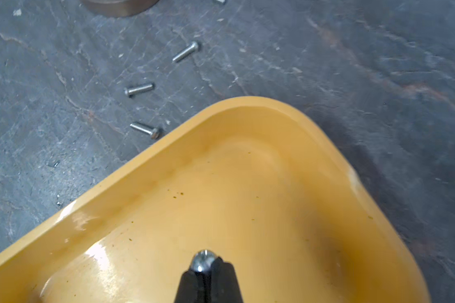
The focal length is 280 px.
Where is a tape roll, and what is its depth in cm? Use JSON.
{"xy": [125, 2], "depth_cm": 23.0}
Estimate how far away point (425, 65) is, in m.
0.23
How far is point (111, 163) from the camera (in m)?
0.22
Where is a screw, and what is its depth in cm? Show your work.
Pixel: (194, 46)
Opposite edges: (173, 62), (199, 43)
Size in the image = sqrt((199 - 173)^2 + (62 - 43)^2) = 32 px
Physical size: about 2.6 cm
Depth = focal length * physical size / size in the image = 280 * 2.6 / 32 = 22.8 cm
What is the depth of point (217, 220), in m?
0.21
